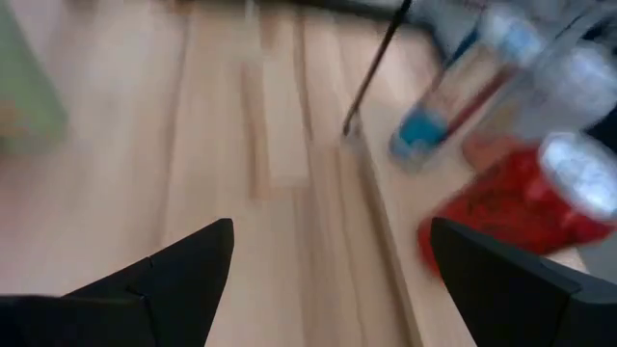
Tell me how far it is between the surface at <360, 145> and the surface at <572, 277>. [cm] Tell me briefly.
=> The real-world distance between the surface at <360, 145> and the surface at <572, 277> is approximately 31.1 cm.
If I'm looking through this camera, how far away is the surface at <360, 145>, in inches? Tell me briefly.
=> The camera sees the surface at <360, 145> at a depth of 14.5 in.
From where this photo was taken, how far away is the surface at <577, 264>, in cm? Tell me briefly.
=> The surface at <577, 264> lies at roughly 29.6 cm from the camera.
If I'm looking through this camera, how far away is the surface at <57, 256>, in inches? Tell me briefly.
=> In camera coordinates, the surface at <57, 256> has a depth of 9.0 in.
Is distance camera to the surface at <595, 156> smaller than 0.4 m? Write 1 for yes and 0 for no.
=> 1
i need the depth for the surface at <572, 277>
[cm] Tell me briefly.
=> The camera sees the surface at <572, 277> at a depth of 6.3 cm.
